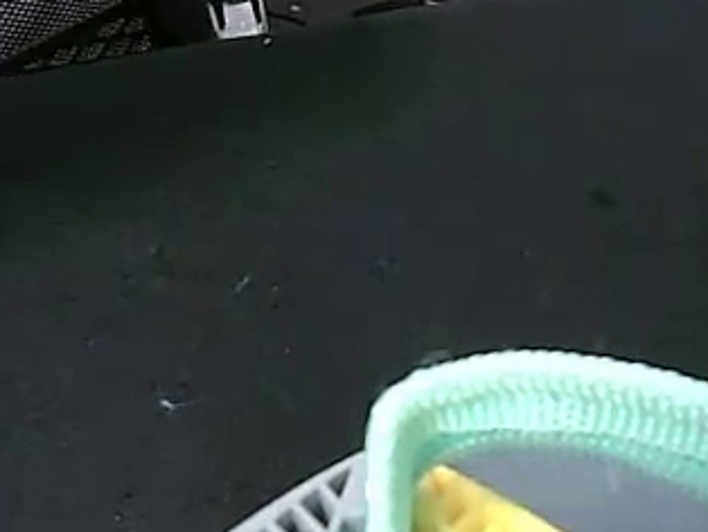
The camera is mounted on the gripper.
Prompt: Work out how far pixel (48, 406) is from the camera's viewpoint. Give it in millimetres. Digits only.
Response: 281

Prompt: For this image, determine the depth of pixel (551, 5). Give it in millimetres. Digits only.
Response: 326

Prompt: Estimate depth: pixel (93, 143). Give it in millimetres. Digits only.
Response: 322

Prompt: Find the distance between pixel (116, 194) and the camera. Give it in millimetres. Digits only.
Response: 311

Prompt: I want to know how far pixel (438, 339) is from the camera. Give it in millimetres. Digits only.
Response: 277

